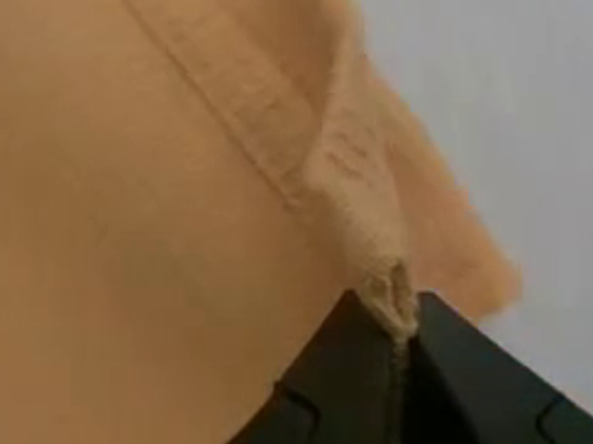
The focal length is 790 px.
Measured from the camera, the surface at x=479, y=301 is 198mm away.
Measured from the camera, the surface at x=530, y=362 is 198mm away.
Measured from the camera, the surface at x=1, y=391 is 169mm away.
